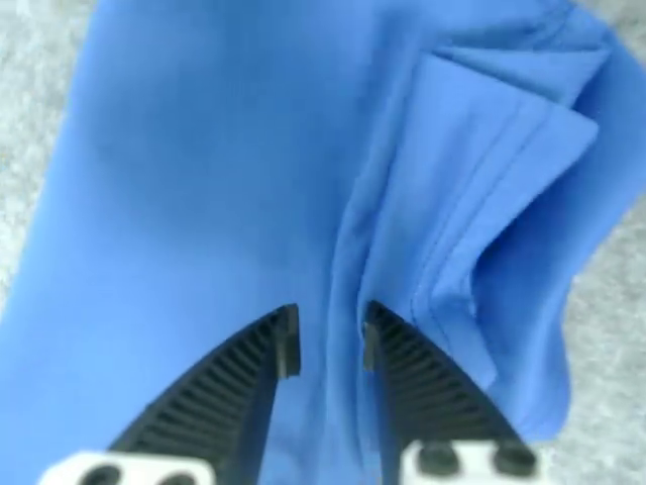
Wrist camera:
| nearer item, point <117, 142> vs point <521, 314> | Point <521, 314> |
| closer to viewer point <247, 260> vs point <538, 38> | Point <538, 38> |
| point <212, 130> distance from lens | 139 mm |
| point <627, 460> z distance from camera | 156 mm |
